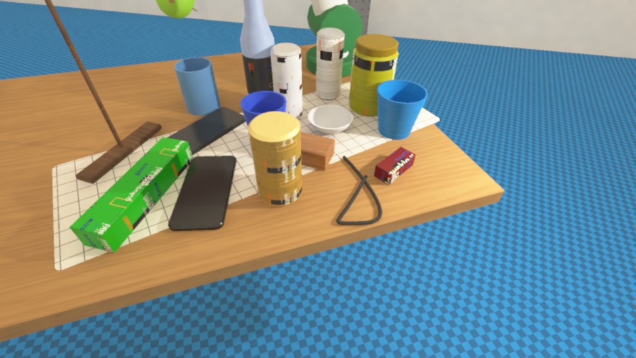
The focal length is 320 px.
Input: distance from camera to the cup at (396,113)?
Output: The depth is 21.4 in.
Input: depth from camera for the bowl at (330,118)
Output: 24.9 in or so.
Input: In this picture, how far from the camera is the can at (277,157)?
Output: About 15.8 in from the camera.
Input: Tell me whether the spot at pixel (589,317) is closer to the camera than the spot at pixel (441,219). Write 1 for yes and 0 for no.
Output: 1
Input: i need the depth for the spot at pixel (214,87)
Output: Depth: 24.8 in.
Input: Tell me the distance from the viewpoint to the spot at pixel (353,221).
Output: That's 17.4 in.
Input: Give the depth of the spot at pixel (231,175) relative to the camera.
Output: 19.8 in, roughly.
Input: Give the 3D distance separating the bowl at (330,118) and the cup at (396,113).
Output: They're about 5.5 in apart.
